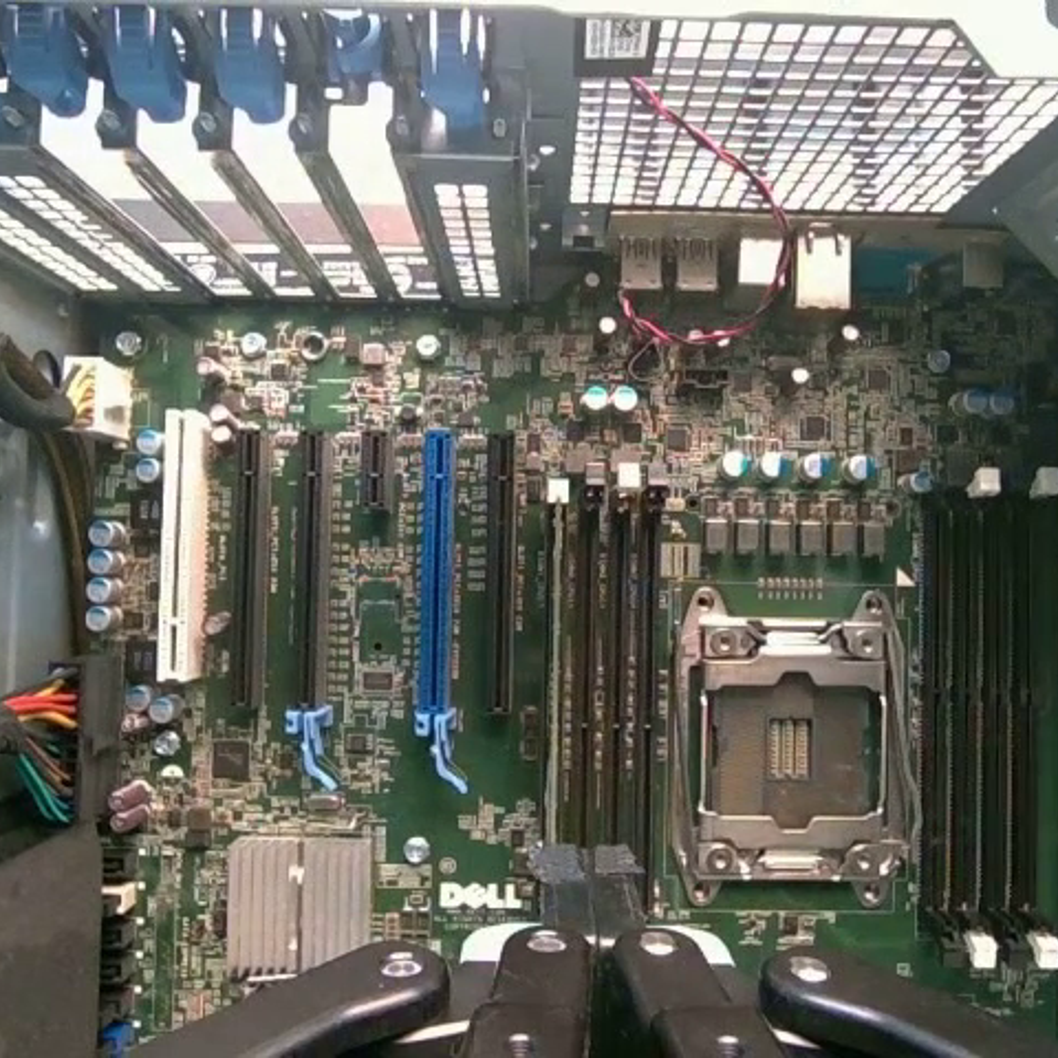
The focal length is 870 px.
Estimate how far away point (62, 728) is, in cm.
26.3
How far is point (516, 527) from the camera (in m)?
0.287
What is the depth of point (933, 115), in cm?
20.2
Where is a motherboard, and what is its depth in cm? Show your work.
Location: (483, 589)
Opposite edges: (118, 653), (1054, 648)
Apparent span = sqrt((1054 - 118)^2 + (653 - 648)^2) = 936 px
True span: about 31.2 cm
Depth = focal length * true span / apparent span = 870 * 31.2 / 936 = 29.0 cm
